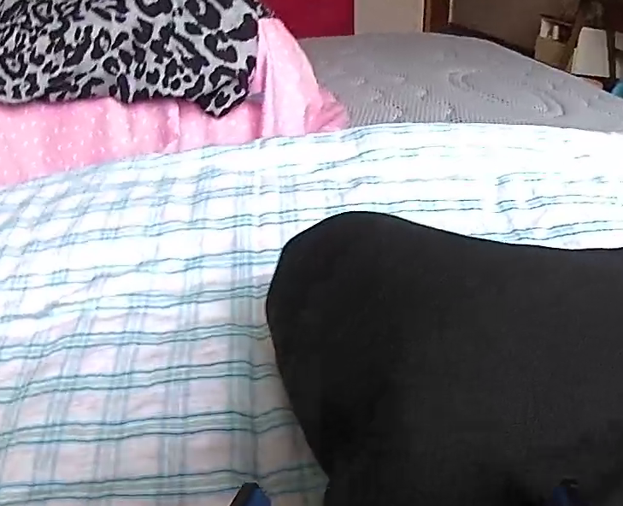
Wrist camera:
How far back from the lens is the spot at pixel [235, 349]? In m, please. approx. 0.294m
Along the viewing direction, how far away is the spot at pixel [514, 499]? In m, please. approx. 0.124m
From the camera's point of view, is the spot at pixel [107, 193] or the spot at pixel [593, 41] farther away? the spot at pixel [593, 41]
Could you estimate how far the spot at pixel [479, 416] is from the camera? In m, please. approx. 0.146m
For my depth test, please say which of the spot at pixel [132, 96] and the spot at pixel [137, 505] is the farther object. the spot at pixel [132, 96]
Between the spot at pixel [107, 193] and the spot at pixel [132, 96], what's the distance? In m, please. approx. 0.383m
how far away is the spot at pixel [137, 505] from the spot at pixel [514, 499]
In m, please. approx. 0.164m
